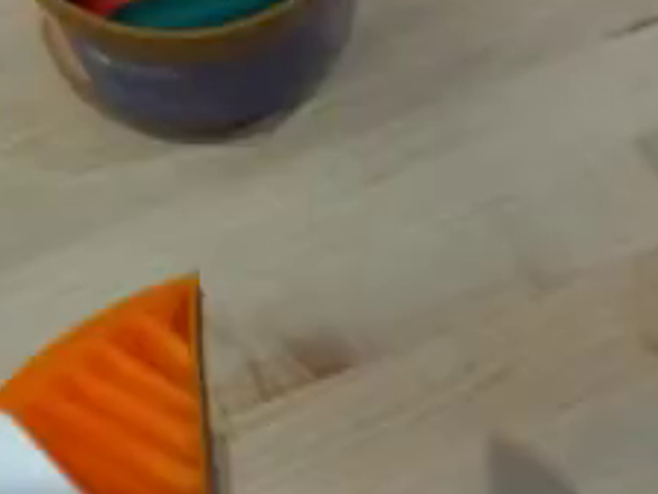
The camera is 43.7 cm above the tabletop.
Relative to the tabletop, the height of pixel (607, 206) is 1.5 cm.
